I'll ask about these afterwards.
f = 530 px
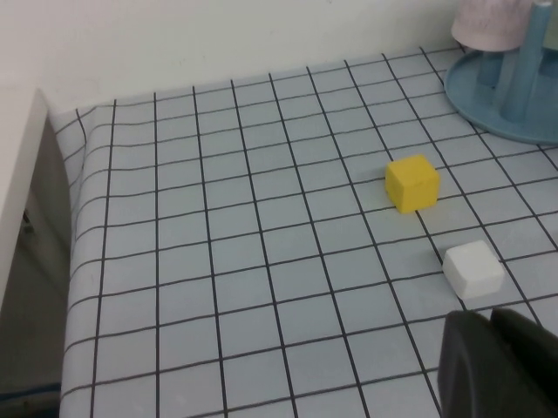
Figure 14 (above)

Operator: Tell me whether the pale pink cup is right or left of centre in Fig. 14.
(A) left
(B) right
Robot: (B)
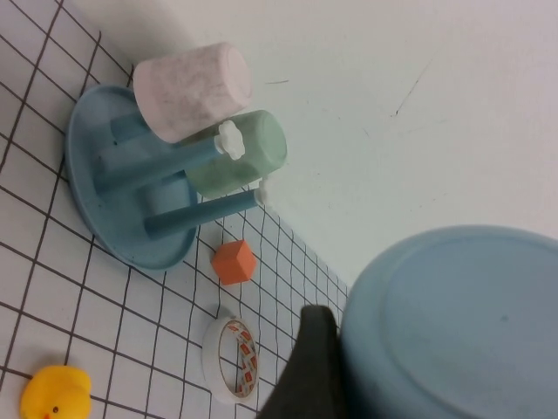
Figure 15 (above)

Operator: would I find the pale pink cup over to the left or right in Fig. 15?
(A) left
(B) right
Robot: (A)
